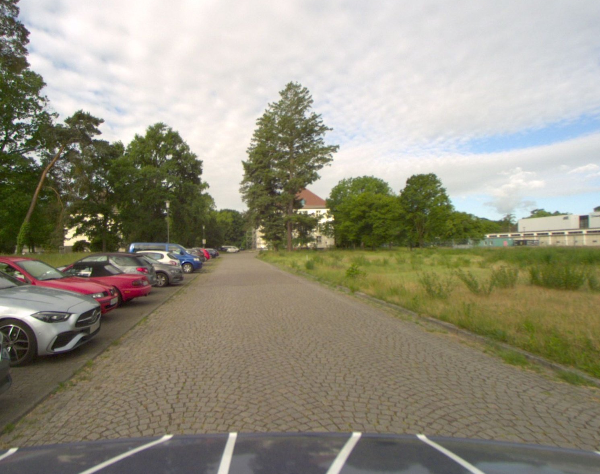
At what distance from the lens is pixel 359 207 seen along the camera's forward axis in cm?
7251

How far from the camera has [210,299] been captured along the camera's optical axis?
446 inches

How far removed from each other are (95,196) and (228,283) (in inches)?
1924

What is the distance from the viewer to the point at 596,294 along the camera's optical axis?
1179cm

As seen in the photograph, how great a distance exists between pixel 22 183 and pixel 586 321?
51.7 m

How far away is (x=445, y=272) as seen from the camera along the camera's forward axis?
20340mm

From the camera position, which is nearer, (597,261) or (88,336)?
(88,336)

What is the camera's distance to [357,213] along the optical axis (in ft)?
227

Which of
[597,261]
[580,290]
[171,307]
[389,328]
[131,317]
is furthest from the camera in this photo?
[597,261]

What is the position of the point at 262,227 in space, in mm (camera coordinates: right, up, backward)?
(-7131, 1645, -64411)

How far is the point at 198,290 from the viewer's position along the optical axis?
556 inches

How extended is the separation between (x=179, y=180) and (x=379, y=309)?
63.2 metres

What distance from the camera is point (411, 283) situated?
15.0 m

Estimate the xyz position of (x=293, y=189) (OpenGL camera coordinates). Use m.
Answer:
(-1.67, 8.19, -64.95)

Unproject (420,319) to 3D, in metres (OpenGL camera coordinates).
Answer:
(2.48, -1.79, -8.48)

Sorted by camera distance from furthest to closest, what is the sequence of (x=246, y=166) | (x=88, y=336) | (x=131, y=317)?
(x=246, y=166) > (x=131, y=317) > (x=88, y=336)

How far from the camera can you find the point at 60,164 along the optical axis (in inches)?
1722

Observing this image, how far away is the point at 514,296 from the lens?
11691 mm

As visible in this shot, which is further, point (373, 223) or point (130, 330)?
point (373, 223)

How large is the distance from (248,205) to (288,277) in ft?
159

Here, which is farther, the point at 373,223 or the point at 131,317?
the point at 373,223

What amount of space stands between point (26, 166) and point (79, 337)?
153 ft

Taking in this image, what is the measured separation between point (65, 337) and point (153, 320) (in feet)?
12.5
